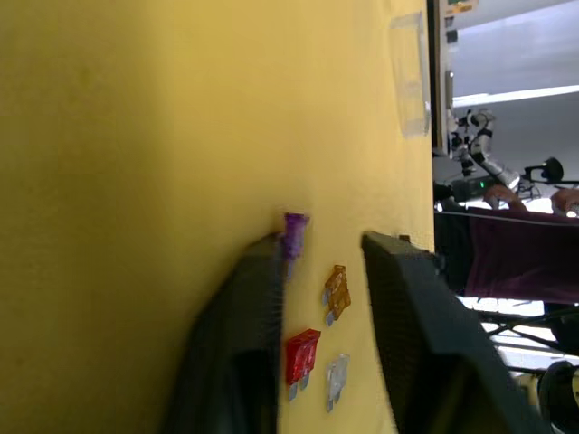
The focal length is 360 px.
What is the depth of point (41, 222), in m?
0.049
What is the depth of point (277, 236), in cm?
9.6
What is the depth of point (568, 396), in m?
0.348
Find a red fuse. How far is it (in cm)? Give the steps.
Pixel: (300, 347)
Endpoints: (290, 400), (305, 331)
Size in the image = sqrt((305 - 290)^2 + (400 - 331)^2) = 71 px
Physical size: about 2.1 cm
Depth = focal length * physical size / size in the image = 360 * 2.1 / 71 = 10.6 cm
